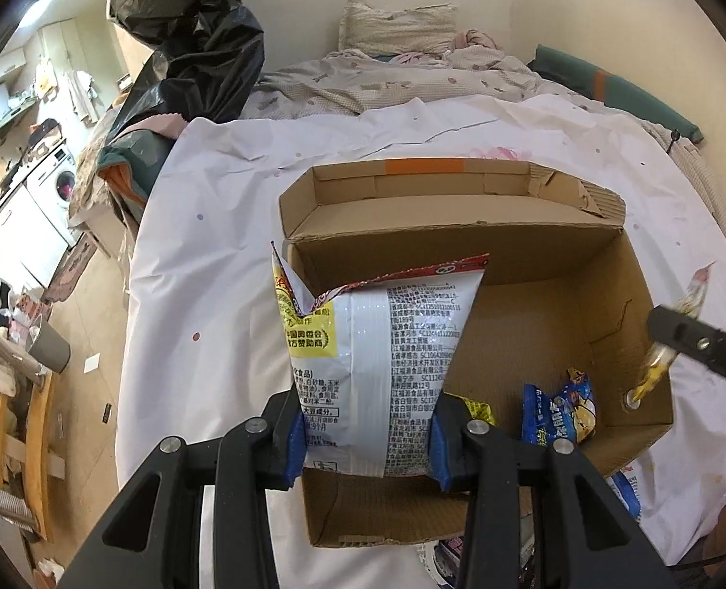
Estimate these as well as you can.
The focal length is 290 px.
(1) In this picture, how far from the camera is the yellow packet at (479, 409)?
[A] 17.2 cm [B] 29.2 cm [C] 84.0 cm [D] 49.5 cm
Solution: A
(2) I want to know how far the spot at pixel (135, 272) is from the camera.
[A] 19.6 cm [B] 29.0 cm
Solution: B
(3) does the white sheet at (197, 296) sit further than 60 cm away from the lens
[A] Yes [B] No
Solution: B
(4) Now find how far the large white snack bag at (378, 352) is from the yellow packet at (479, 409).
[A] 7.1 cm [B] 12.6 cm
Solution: B
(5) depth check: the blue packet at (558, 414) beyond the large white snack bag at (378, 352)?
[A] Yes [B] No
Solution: A
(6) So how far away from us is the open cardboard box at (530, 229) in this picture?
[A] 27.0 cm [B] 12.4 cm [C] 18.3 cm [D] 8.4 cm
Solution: C
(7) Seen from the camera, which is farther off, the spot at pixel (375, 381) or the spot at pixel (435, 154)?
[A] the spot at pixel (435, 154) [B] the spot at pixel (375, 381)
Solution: A
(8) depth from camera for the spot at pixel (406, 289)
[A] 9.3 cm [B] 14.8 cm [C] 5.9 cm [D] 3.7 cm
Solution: A
